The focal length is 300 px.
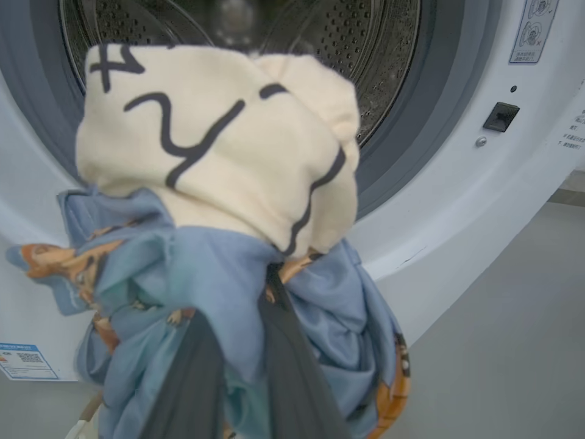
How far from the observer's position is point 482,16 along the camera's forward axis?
0.19 metres

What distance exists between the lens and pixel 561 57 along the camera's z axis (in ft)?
0.71

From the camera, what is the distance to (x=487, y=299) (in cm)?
75.7

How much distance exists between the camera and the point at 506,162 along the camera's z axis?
26.7cm

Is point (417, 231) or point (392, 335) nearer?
point (392, 335)

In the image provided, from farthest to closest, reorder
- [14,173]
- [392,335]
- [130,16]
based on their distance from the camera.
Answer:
[130,16]
[14,173]
[392,335]

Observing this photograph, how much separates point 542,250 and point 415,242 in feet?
3.08

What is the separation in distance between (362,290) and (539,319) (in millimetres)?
860

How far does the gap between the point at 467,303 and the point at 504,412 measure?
23.5 centimetres

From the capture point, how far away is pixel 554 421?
550 mm

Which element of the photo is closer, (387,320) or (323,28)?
(387,320)

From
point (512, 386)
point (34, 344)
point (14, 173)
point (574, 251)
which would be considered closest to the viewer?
point (14, 173)

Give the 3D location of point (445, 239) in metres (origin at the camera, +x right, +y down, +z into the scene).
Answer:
(0.144, 0.020, 0.305)

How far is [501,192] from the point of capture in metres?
0.28

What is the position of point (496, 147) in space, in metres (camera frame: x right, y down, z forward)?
(0.165, -0.059, 0.261)

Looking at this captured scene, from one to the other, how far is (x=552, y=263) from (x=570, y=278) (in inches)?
2.33

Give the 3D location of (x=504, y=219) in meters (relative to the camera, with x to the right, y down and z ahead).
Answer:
(0.194, 0.000, 0.299)

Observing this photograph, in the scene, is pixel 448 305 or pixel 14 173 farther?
pixel 448 305

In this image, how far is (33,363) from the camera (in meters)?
0.33

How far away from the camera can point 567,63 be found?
0.22 m

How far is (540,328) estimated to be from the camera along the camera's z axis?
720mm

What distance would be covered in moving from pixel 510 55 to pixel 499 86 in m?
0.02

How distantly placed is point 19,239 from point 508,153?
0.41 m
